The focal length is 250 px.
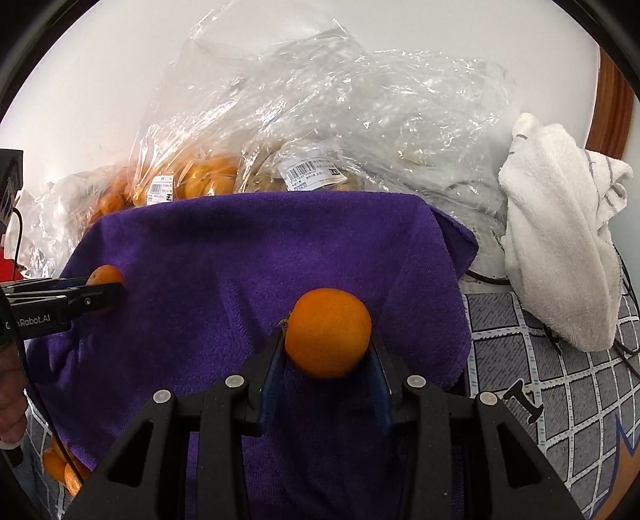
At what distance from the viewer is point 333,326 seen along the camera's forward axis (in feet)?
0.309

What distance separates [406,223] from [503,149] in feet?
0.614

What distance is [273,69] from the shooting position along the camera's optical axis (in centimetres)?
19.8

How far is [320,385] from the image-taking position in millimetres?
115

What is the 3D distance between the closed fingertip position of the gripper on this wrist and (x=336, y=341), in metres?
0.039

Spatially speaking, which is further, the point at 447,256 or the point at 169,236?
the point at 169,236

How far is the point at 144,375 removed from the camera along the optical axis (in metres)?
0.119

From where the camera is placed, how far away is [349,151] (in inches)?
7.74

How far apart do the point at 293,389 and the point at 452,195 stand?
0.211m

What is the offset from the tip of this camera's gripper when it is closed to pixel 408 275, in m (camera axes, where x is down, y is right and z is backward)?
(-0.035, 0.046, -0.004)

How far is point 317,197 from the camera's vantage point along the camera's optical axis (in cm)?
16.3

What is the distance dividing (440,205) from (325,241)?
0.116m

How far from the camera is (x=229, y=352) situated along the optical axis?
13.0 centimetres

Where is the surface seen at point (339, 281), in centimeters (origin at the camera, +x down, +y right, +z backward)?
(0.6, 0.9, -15.4)

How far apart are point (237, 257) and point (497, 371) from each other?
19.1 centimetres

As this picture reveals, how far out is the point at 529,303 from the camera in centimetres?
11.8

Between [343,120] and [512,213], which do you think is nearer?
[512,213]

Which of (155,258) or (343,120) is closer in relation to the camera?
(155,258)

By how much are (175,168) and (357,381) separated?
28.7cm

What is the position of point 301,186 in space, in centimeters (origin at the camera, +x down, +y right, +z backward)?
(-7.0, -1.9, -19.1)

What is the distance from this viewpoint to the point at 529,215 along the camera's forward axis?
5.13 inches

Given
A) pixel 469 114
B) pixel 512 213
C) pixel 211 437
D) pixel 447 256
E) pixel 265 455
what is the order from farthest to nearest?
1. pixel 469 114
2. pixel 512 213
3. pixel 447 256
4. pixel 265 455
5. pixel 211 437

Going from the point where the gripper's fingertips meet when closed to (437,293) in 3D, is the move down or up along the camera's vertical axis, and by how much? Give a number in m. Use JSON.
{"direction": "up", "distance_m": 0.025}

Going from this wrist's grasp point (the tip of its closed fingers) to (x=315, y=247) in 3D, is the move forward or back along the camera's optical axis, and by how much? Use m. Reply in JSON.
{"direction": "forward", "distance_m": 0.042}

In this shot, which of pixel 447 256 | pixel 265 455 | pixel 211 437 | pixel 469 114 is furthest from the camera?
pixel 469 114

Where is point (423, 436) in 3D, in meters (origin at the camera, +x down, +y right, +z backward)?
(0.043, 0.026, -0.050)

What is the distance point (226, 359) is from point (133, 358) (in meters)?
0.078
